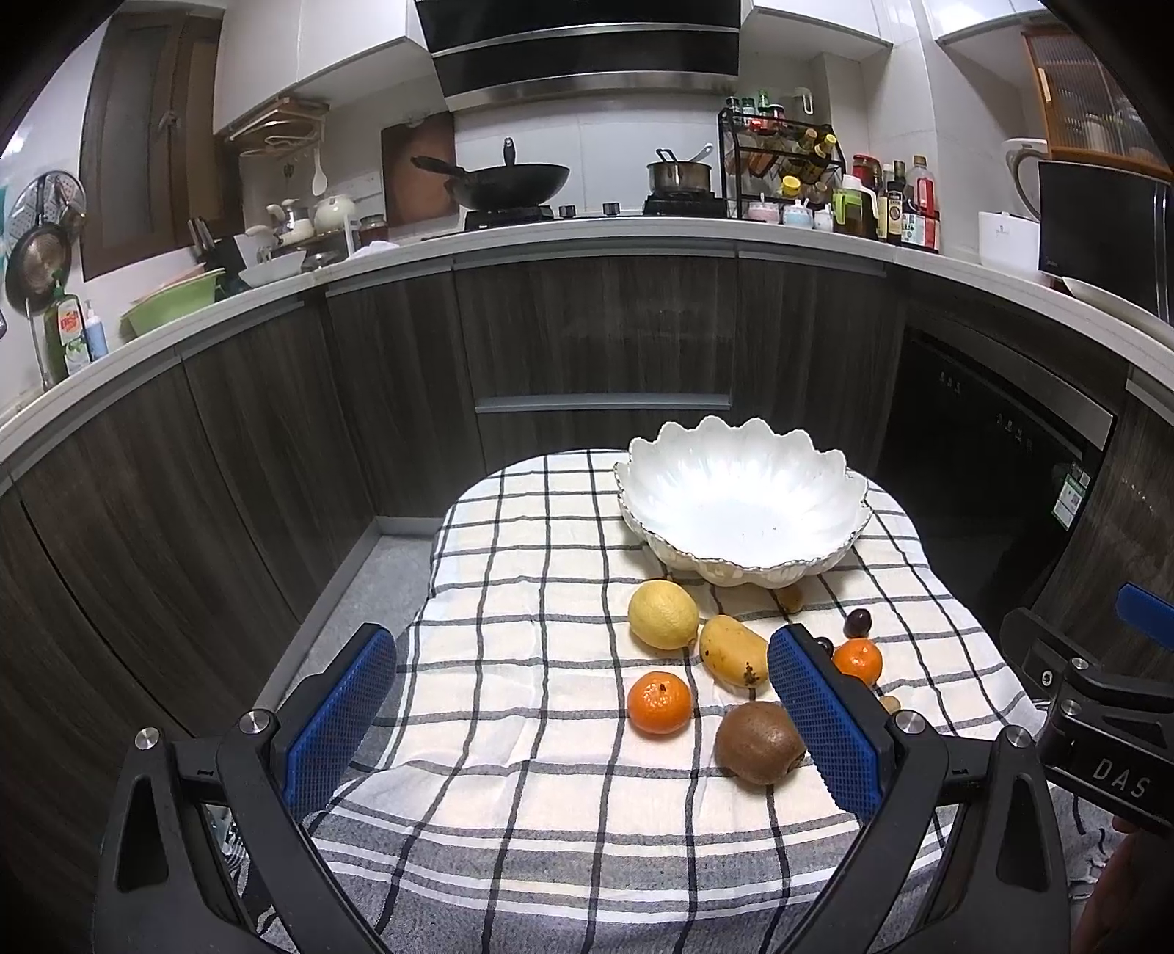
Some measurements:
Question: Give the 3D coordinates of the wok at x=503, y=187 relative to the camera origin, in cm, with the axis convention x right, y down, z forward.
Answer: -19.0, -75.4, 89.2

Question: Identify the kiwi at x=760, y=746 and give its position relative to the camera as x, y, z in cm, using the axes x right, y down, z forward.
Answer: 11.3, 15.7, 24.0

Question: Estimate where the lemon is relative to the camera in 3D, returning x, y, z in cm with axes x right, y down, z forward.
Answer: 6.4, 9.2, 34.8

